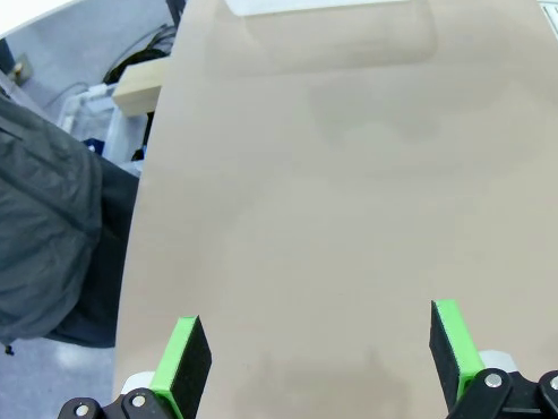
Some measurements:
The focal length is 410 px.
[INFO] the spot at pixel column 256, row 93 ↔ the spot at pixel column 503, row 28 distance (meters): 0.37
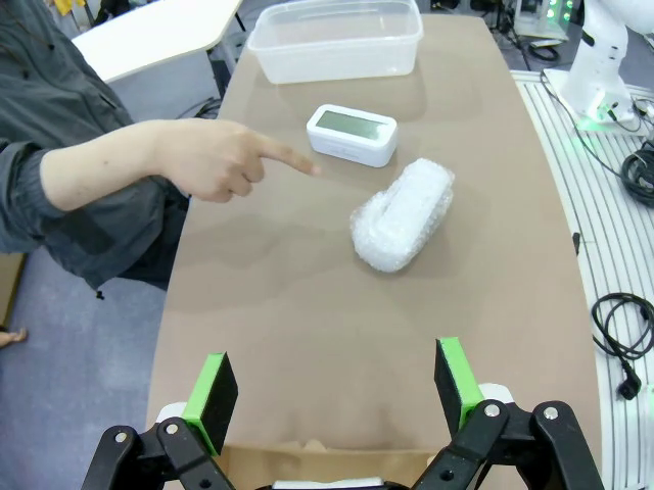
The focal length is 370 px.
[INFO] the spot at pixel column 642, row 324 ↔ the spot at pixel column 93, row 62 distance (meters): 1.70
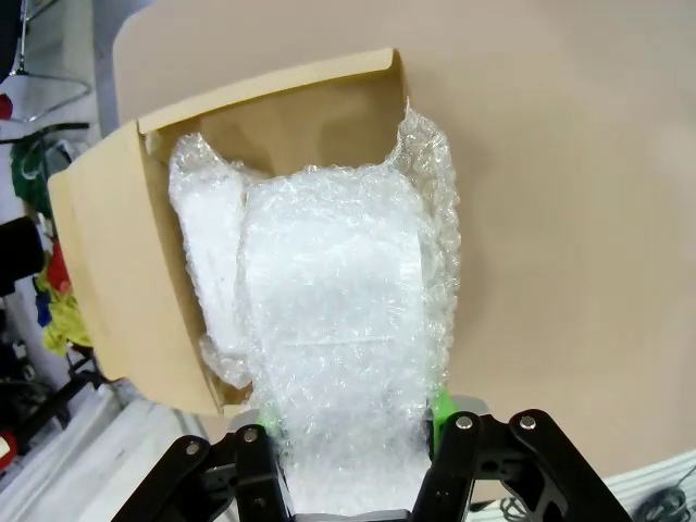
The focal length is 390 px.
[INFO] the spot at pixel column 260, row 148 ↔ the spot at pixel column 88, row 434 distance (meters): 1.66
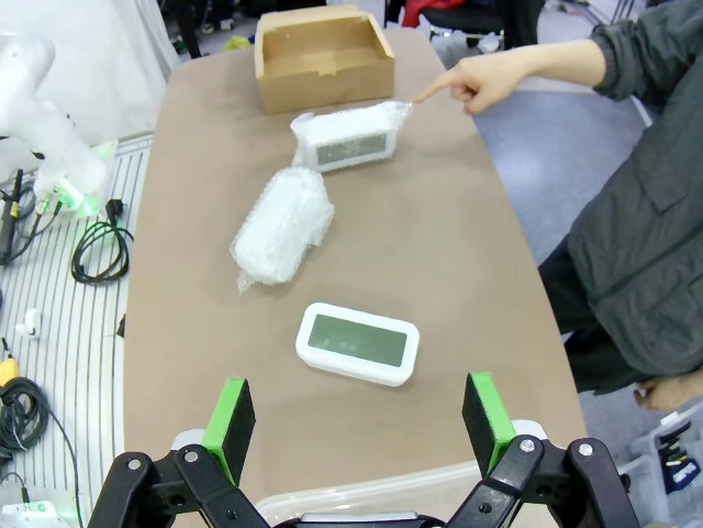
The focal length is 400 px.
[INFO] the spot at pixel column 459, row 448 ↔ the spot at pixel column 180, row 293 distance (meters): 0.42
